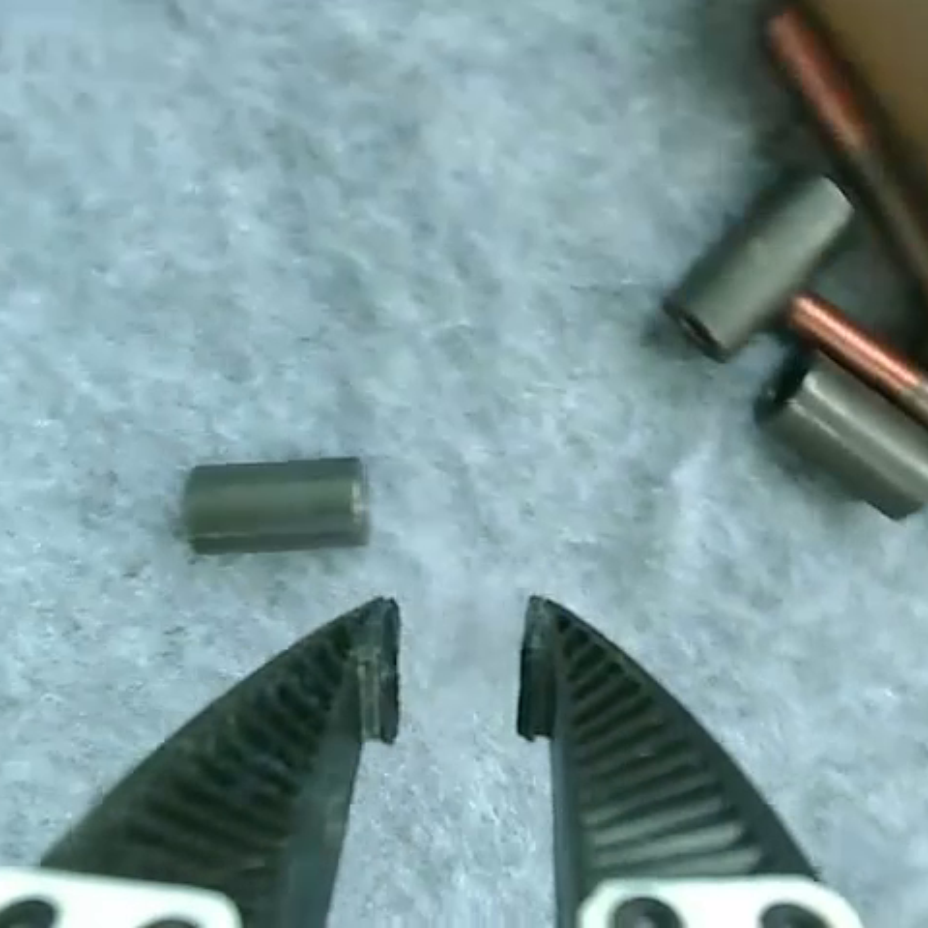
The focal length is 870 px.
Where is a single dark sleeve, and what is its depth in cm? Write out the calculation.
Pixel: (275, 503)
Edges: (180, 511), (367, 501)
Size in the image = √((367 − 180)² + (511 − 501)²) = 187 px
True size ≈ 3.7 cm
Depth = focal length × true size / size in the image = 870 × 3.7 / 187 = 17.2 cm
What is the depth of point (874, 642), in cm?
17.9
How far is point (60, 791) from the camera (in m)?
0.188
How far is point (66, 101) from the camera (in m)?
0.168
